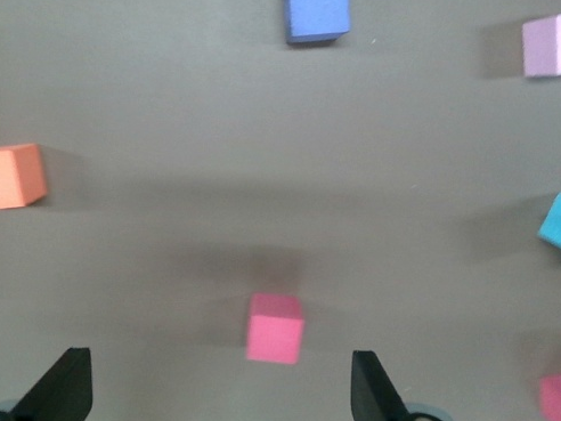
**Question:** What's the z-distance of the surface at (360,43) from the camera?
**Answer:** Maybe 50 cm.

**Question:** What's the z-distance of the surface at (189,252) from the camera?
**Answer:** Maybe 55 cm.

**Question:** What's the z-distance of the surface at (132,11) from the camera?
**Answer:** Maybe 47 cm.

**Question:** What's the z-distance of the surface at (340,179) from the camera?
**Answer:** Maybe 54 cm.

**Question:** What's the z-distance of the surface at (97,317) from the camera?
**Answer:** Maybe 56 cm.

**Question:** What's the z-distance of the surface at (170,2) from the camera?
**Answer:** Maybe 47 cm.

